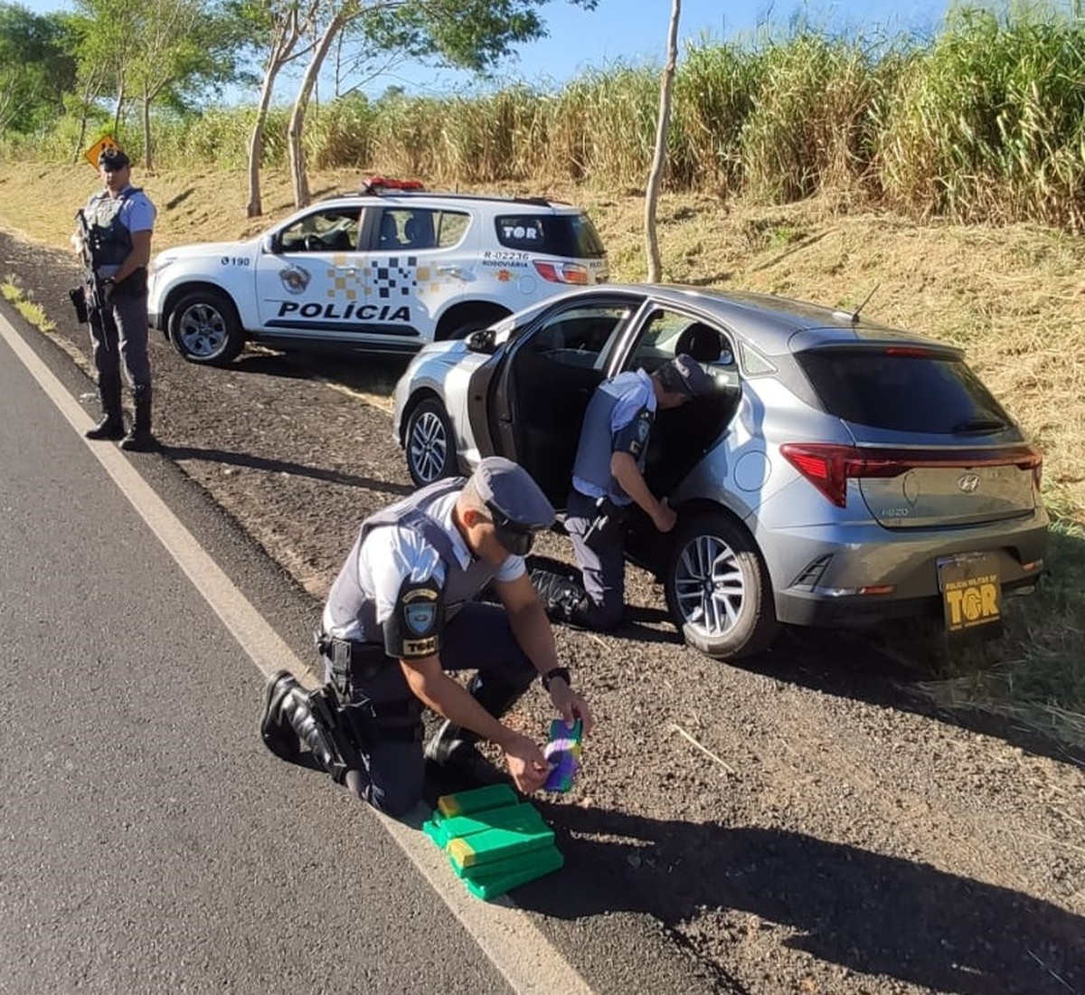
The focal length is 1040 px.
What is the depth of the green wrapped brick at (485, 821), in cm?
296.3
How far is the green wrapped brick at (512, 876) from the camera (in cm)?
283.6
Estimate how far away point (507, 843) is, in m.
2.84
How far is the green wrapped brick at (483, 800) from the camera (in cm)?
309.2
